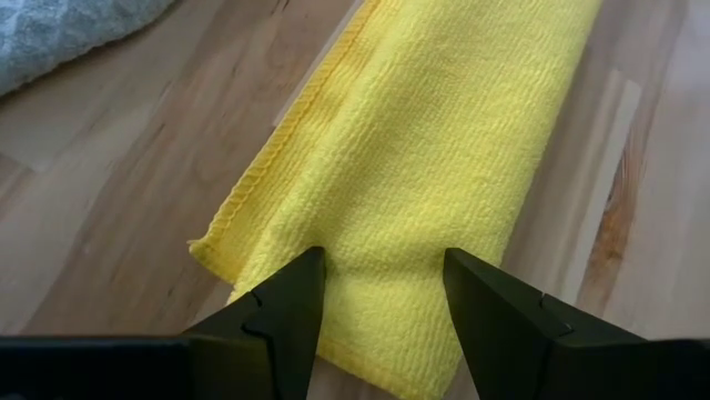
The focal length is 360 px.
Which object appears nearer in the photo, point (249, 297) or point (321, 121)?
point (249, 297)

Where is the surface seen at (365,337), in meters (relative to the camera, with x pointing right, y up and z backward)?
(0.002, -0.039, -0.105)

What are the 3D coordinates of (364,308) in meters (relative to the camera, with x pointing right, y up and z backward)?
(0.002, -0.031, -0.107)

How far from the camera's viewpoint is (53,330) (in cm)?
9.2

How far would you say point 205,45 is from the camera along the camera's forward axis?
11.4 centimetres

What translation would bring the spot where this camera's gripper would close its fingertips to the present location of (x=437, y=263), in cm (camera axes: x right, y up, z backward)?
(1.5, 0.0, -0.4)

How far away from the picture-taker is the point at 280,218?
10.6 cm

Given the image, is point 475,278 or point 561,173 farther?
point 561,173

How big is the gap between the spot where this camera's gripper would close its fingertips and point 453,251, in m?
0.019

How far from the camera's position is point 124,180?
0.333ft

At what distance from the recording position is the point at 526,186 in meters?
0.125

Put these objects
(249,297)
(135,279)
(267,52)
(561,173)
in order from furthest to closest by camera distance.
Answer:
(561,173) > (267,52) > (135,279) > (249,297)

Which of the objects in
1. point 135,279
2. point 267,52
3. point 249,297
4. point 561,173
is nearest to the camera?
point 249,297

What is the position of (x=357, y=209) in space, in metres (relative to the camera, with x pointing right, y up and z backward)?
(0.000, -0.002, -0.111)

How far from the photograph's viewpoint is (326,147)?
0.111 meters

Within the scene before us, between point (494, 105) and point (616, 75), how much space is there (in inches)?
3.23

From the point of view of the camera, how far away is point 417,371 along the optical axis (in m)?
0.105

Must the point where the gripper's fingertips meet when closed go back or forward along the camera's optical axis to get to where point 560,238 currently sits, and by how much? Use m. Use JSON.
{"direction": "forward", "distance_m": 0.030}

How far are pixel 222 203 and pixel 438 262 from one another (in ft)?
0.226

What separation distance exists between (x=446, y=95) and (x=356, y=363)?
0.093 metres

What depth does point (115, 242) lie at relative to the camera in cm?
9.9

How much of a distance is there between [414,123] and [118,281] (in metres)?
0.100

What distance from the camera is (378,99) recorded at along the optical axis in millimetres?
116

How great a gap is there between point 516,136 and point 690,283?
11.0 centimetres

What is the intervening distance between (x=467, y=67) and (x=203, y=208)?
0.102 meters

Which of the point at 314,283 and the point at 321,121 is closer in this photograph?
the point at 314,283

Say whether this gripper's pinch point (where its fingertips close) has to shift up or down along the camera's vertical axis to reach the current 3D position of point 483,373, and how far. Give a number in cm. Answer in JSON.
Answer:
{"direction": "down", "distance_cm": 2.0}
